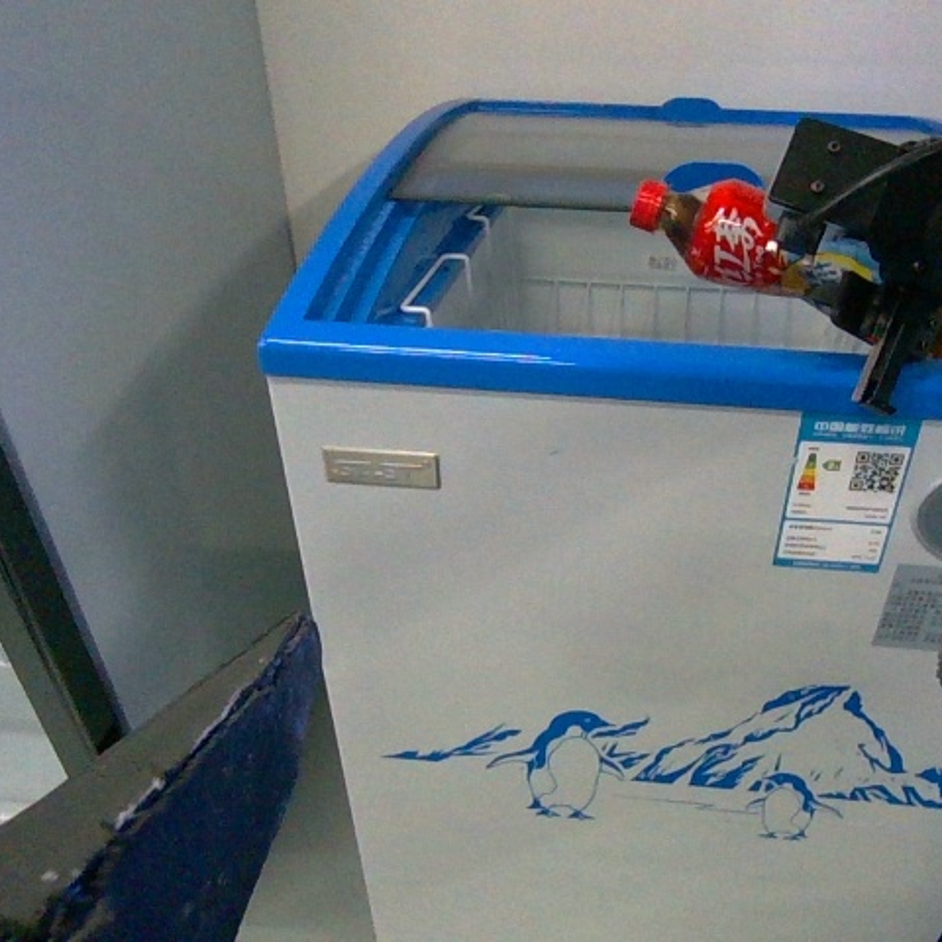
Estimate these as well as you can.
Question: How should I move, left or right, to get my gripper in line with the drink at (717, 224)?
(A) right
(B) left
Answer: (A)

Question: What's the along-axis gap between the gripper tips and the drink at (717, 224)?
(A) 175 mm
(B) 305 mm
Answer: (B)

